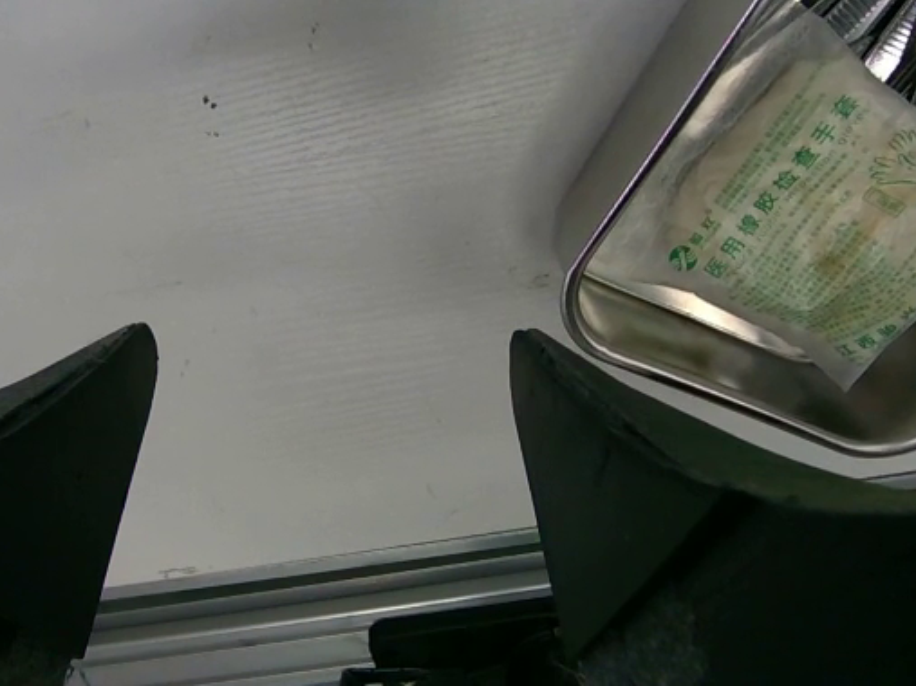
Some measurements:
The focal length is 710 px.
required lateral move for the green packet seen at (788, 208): Right.
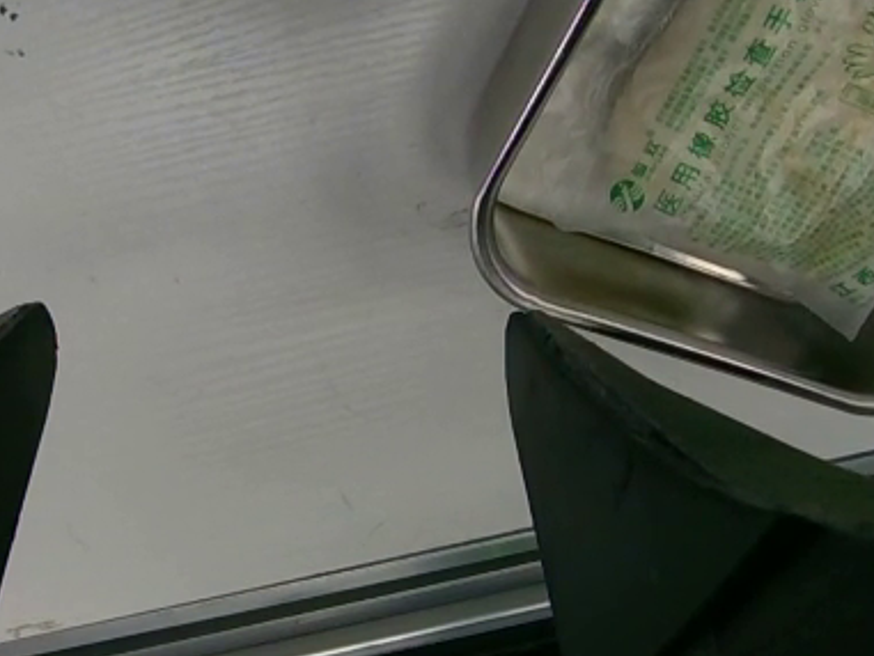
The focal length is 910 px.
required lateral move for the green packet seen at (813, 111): Right.
